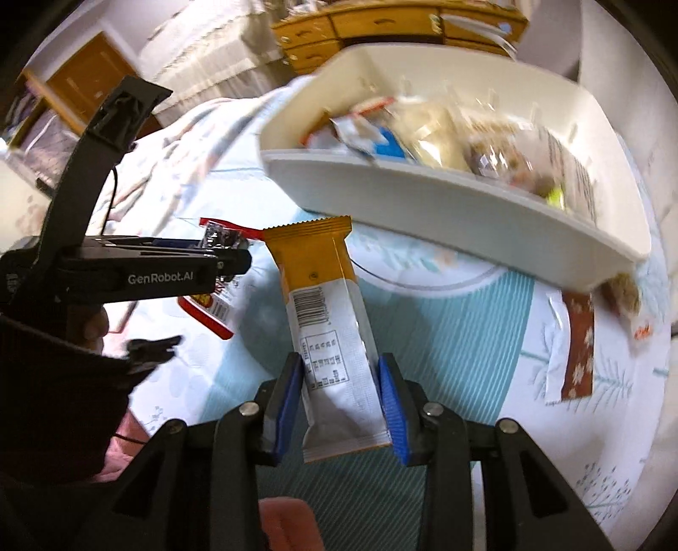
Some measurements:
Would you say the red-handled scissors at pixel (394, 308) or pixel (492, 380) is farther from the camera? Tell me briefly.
No red-handled scissors in view, so I can't say.
